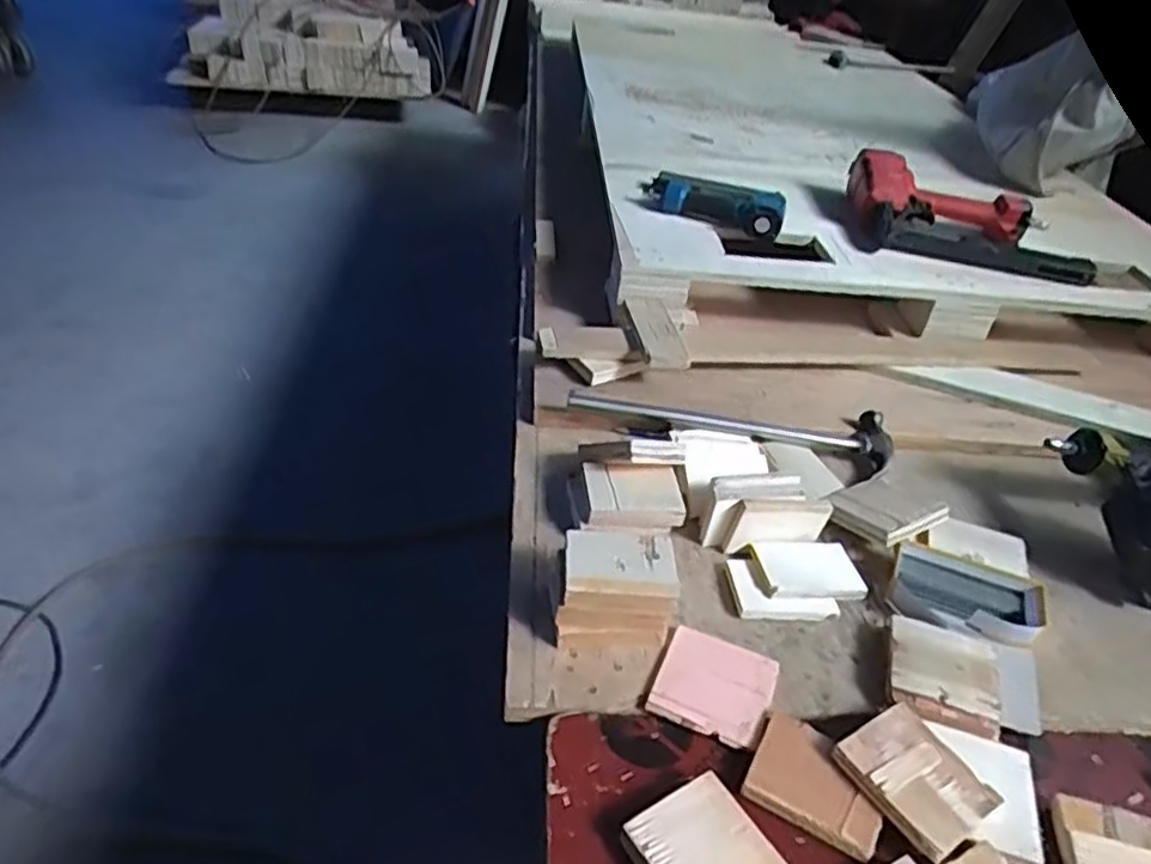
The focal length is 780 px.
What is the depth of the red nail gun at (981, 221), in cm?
112.7
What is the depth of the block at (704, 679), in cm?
62.7
